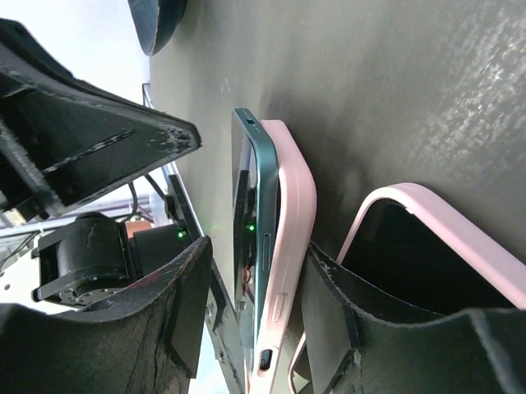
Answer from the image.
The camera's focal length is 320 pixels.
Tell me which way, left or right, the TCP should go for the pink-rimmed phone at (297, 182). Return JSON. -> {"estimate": "right"}
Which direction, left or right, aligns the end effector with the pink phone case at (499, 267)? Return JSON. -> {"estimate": "right"}
